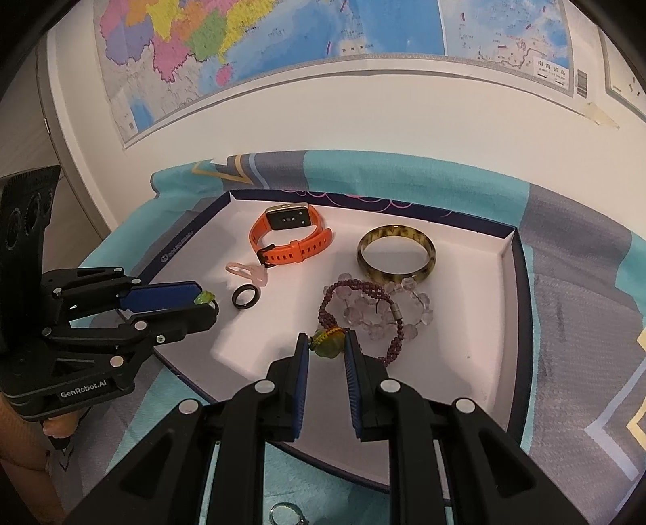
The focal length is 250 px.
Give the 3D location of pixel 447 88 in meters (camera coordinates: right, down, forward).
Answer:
(0.115, -0.179, 0.158)

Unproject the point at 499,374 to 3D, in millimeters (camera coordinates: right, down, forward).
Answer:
(104, 57, 112)

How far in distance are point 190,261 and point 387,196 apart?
0.217 m

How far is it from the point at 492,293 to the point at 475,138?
15.3 cm

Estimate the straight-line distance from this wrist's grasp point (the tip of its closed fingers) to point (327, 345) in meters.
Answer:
0.006

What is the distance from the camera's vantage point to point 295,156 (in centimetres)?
27.8

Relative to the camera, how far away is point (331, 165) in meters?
0.261

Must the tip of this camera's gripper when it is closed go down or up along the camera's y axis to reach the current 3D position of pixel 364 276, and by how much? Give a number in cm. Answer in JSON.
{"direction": "up", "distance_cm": 3.8}

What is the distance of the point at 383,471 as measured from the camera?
9.4 cm

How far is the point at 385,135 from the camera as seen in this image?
226mm

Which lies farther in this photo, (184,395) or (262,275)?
(262,275)

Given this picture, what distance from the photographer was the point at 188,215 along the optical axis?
1.014 ft

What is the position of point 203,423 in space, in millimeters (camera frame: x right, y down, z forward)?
(-40, 47, 64)

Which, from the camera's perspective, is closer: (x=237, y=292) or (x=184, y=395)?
(x=184, y=395)

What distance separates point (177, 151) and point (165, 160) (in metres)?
0.070

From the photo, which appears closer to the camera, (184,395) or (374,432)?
(374,432)

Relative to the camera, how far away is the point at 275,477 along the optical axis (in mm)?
99

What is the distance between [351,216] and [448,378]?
0.508 ft

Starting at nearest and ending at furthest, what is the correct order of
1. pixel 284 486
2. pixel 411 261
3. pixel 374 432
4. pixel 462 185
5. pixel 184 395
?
pixel 374 432, pixel 284 486, pixel 184 395, pixel 411 261, pixel 462 185

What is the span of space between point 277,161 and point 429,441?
322mm

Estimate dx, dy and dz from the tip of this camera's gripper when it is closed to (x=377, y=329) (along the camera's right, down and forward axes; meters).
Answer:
(0.030, -0.007, 0.011)

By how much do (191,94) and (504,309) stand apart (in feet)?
1.589

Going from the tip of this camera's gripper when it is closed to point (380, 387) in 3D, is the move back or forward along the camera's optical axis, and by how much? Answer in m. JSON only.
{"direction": "back", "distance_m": 0.052}

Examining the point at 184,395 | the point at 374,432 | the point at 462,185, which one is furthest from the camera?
the point at 462,185

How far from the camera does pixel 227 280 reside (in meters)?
0.203

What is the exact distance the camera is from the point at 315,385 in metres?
0.134

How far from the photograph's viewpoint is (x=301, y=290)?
181 mm
